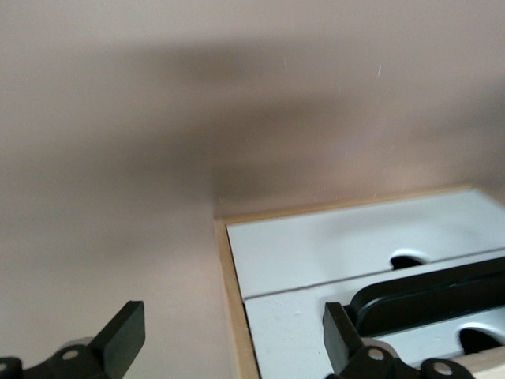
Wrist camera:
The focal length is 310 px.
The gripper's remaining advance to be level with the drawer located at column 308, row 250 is 133 mm.
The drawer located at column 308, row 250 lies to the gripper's right.
